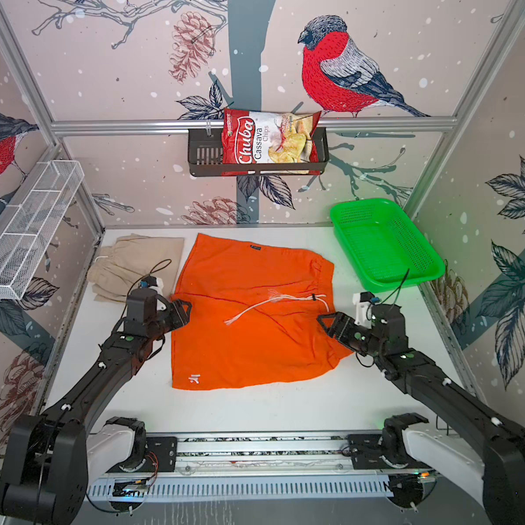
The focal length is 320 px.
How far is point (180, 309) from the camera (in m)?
0.787
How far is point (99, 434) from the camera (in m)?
0.590
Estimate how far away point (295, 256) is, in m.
1.098
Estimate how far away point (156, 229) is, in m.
1.243
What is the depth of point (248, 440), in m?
0.778
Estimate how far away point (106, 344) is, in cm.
61.4
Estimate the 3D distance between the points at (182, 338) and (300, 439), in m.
0.404
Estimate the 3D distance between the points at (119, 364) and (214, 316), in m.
0.430
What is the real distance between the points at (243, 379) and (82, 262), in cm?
73.5
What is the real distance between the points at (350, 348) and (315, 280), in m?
0.305
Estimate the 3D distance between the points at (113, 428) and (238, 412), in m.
0.324
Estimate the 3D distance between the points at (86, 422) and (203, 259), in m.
0.710
